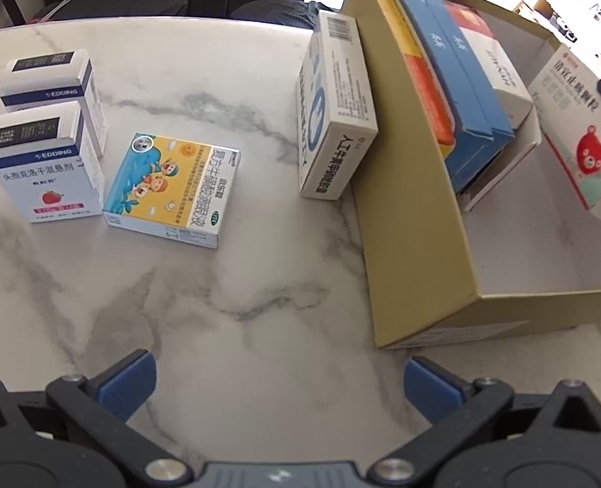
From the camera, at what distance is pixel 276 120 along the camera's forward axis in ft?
1.013

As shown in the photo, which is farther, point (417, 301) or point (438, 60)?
point (438, 60)

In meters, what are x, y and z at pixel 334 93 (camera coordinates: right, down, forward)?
(0.021, -0.091, 0.223)

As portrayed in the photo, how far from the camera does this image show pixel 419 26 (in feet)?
0.785

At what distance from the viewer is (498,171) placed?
257 millimetres

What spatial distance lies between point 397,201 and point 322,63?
10.5cm

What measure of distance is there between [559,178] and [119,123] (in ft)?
1.382

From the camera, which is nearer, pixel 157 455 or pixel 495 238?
pixel 157 455

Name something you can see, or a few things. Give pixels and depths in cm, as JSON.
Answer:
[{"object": "marble table", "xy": [224, 282], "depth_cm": 24.4}, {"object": "tan cardboard box", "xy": [413, 234], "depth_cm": 19.9}, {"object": "yellow cartoon box", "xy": [172, 190], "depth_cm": 23.7}]

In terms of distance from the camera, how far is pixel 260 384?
0.732 ft

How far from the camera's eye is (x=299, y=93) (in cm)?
31.0

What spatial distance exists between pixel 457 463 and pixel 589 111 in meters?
0.288

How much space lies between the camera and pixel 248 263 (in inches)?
9.97

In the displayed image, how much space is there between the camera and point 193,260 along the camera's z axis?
0.804ft

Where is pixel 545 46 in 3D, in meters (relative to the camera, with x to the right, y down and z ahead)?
(0.275, -0.223, 0.329)

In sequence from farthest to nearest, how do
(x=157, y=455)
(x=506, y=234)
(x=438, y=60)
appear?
(x=506, y=234)
(x=438, y=60)
(x=157, y=455)

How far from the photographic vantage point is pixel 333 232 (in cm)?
27.8

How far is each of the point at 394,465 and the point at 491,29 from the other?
41.0cm
